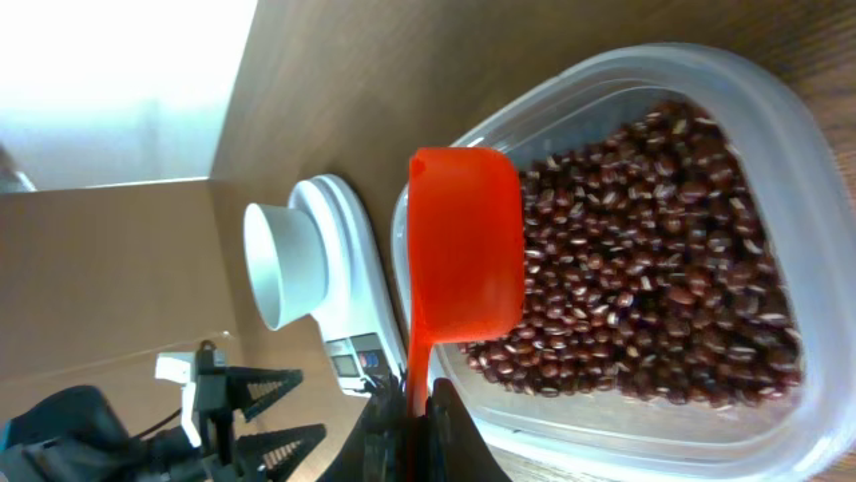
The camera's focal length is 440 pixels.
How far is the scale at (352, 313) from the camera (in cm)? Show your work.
Real size: about 19.2 cm
Edges: (315, 176), (369, 374)
Size in the image = sqrt((369 - 315)^2 + (374 - 176)^2) = 205 px
Distance = focal length * real size / size in the image = 440 * 19.2 / 205 = 41.2 cm
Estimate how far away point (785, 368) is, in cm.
11.1
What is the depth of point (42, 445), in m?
0.32
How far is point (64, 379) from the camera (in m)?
0.92
